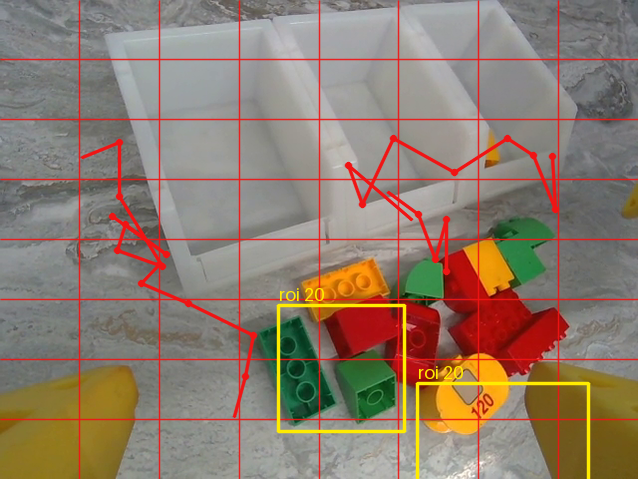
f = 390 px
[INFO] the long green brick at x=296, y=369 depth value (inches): 10.5
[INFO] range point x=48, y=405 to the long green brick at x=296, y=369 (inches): 8.1
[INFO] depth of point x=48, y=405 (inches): 2.8
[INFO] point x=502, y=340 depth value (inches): 11.9
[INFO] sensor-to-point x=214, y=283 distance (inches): 10.1
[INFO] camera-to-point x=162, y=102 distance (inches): 12.6
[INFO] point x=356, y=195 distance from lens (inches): 10.9
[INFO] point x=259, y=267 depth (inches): 10.6
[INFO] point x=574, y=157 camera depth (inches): 17.3
